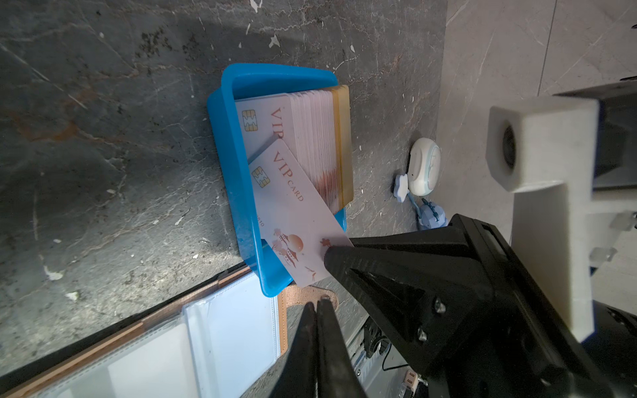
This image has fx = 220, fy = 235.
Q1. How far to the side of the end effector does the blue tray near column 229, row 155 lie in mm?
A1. 49 millimetres to the left.

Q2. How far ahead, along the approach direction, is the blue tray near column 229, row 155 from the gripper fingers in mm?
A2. About 56 millimetres along the axis.

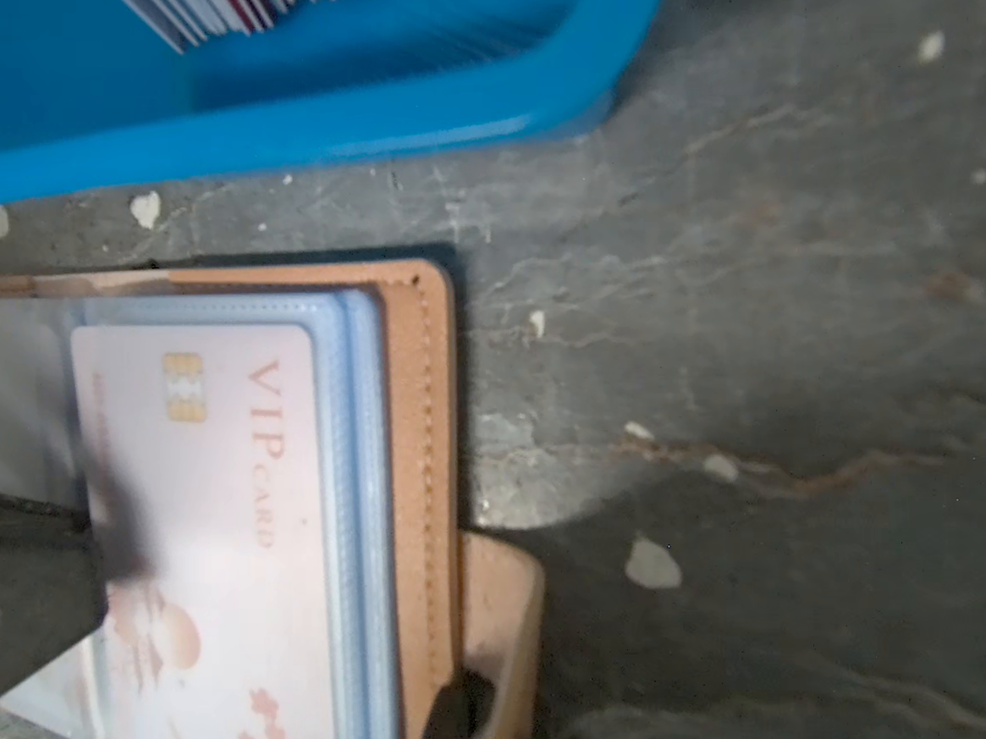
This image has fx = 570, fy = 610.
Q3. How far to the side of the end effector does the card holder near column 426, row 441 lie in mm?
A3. 9 millimetres to the left.

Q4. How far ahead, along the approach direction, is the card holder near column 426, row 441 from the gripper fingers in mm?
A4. About 15 millimetres along the axis.

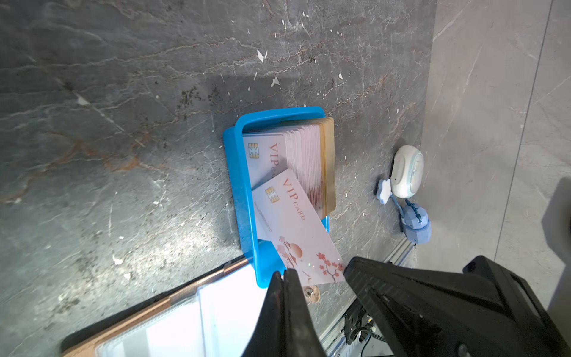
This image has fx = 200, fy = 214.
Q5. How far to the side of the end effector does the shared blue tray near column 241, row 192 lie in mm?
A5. 31 millimetres to the left.

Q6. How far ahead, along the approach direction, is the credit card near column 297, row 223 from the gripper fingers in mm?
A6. About 52 millimetres along the axis.

